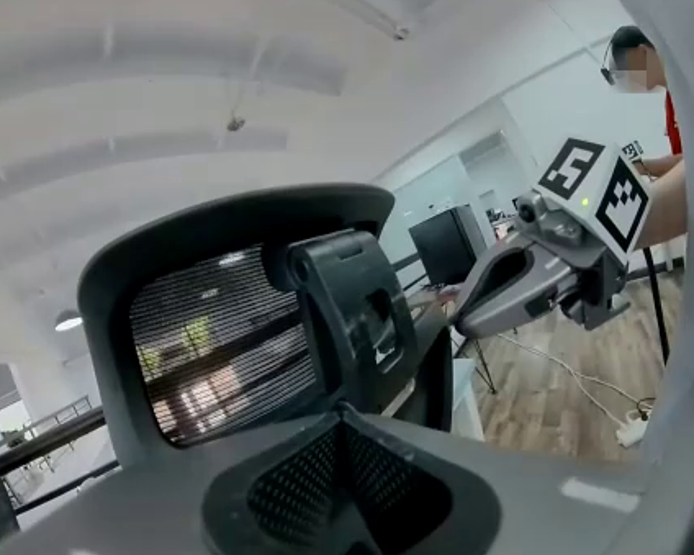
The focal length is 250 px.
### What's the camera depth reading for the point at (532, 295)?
Close to 0.14 m.

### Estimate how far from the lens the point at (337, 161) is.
Around 3.82 m.

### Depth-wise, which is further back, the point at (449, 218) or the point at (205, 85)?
Probably the point at (205, 85).

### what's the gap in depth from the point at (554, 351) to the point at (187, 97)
Around 0.50 m deeper.

